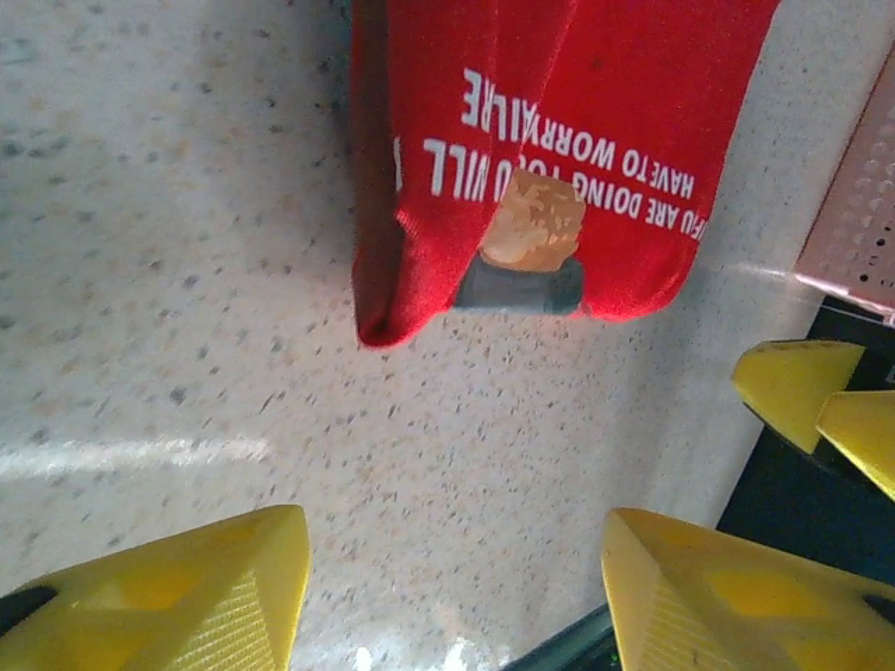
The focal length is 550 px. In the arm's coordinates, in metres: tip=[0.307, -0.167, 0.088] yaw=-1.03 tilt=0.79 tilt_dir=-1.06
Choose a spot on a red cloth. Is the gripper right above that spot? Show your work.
Red cloth: pixel (632, 84)
Where the gripper would land: (247, 367)
Offset right in the picture ≈ 0.136 m
Offset up in the picture ≈ 0.062 m
Picture right, in the arm's axes = (cos(yaw), sin(yaw)) = (cos(-1.03), sin(-1.03)) = (0.515, -0.857)
Picture up, in the arm's axes = (-sin(yaw), cos(yaw)) = (0.857, 0.515)
Move = offset right * picture right + offset up * picture up = 0.136 * (0.515, -0.857) + 0.062 * (0.857, 0.515) = (0.123, -0.085) m
Goal = tip + move = (0.307, -0.167) + (0.123, -0.085) = (0.430, -0.252) m
Length of the move = sqrt(0.123^2 + (-0.085)^2) = 0.150 m
Lined up (within 0.02 m)? 0.150 >= 0.02, so no
